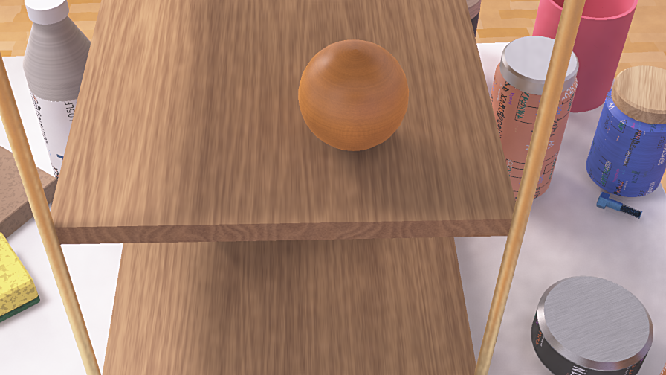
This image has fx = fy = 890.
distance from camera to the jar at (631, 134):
0.74 m.
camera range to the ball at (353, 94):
0.51 m.
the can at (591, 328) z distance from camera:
0.66 m.
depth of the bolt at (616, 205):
0.78 m.
